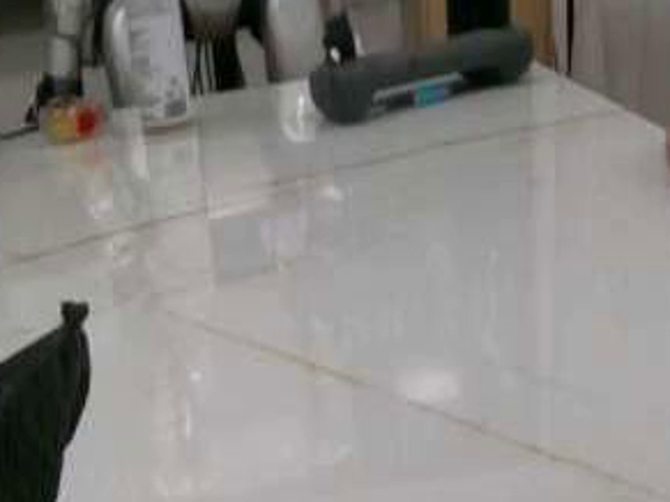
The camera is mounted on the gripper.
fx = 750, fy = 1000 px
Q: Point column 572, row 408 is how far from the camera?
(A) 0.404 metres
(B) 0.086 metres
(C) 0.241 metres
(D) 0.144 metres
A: (C) 0.241 metres
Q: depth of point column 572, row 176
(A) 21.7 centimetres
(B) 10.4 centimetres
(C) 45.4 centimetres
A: (C) 45.4 centimetres
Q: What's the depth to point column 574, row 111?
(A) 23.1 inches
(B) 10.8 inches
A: (A) 23.1 inches
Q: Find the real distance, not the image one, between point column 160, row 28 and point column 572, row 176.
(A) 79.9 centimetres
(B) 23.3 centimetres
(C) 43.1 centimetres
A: (C) 43.1 centimetres
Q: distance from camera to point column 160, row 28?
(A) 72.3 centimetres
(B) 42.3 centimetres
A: (A) 72.3 centimetres
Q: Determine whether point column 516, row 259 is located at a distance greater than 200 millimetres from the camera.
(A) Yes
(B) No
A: (A) Yes
